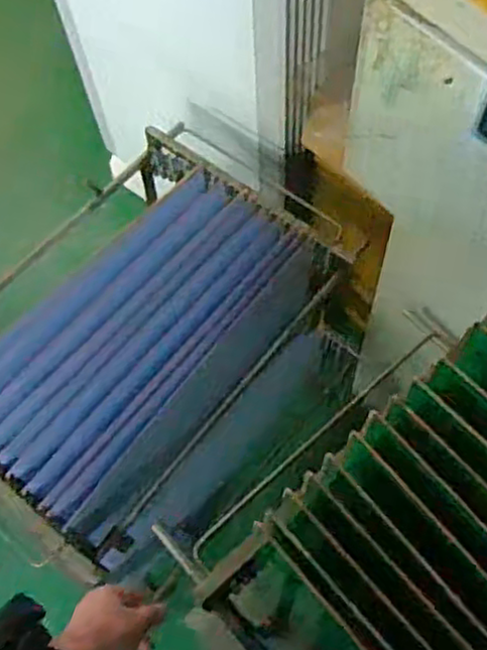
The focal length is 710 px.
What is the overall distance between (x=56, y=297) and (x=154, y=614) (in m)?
0.526

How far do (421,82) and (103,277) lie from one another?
0.592 m

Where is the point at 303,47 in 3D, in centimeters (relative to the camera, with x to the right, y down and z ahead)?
(9.3, -42.8, 105.0)

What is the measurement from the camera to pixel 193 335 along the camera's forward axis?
3.231 feet

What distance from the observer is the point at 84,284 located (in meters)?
1.054

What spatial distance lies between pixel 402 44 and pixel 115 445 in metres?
0.607

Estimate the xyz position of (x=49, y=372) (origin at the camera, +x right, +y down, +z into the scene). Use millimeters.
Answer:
(-264, 62, 981)

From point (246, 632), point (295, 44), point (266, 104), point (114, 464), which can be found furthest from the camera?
point (266, 104)

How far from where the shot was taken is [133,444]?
3.096ft

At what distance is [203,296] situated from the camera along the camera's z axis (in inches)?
39.87

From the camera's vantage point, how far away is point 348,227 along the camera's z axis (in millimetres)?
1270

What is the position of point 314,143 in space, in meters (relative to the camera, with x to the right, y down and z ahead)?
(0.121, -0.313, 1.186)

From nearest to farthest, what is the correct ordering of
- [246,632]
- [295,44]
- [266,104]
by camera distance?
1. [246,632]
2. [295,44]
3. [266,104]

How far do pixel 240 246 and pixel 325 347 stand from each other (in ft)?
1.051

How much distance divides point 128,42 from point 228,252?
0.620 m

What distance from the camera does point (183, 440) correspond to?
3.368 ft

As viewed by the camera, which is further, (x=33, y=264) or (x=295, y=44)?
(x=33, y=264)

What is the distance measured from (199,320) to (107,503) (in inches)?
10.44

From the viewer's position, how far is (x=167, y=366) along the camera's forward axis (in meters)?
0.968

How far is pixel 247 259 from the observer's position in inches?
41.15

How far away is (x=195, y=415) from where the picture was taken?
1030mm

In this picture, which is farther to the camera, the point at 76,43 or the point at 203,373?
the point at 76,43
